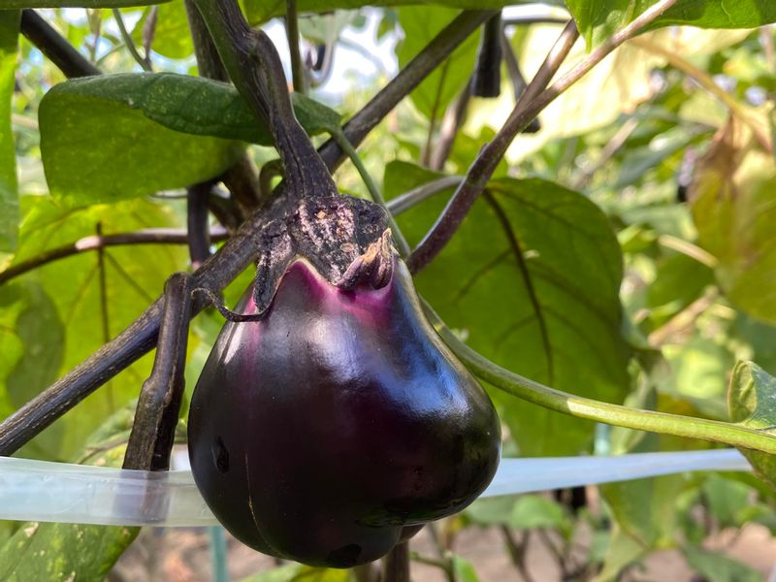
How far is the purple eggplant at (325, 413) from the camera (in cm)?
21.2
